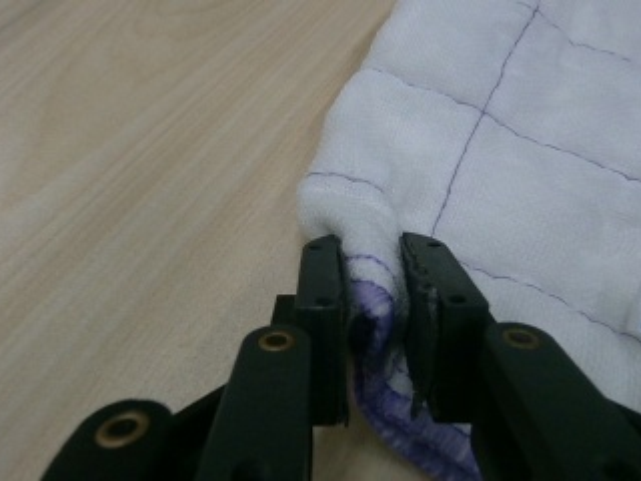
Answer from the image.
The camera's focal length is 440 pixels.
> If you stretched a string from the surface at x=183, y=397 straight to the surface at x=521, y=137, how long would it be? Give it in mm.
116
> How far into the scene is the surface at x=21, y=47, counting from the camera? Give it in mm.
155
> Judge whether the surface at x=321, y=339 lies more than 37 mm away from the camera. (Y/N)
Y.
> Estimate the camera's range to the surface at x=521, y=137. Give it in mm.
126
> Is the surface at x=535, y=297 nearer to the camera than the surface at x=243, y=105, or the other way round?
surface at x=535, y=297
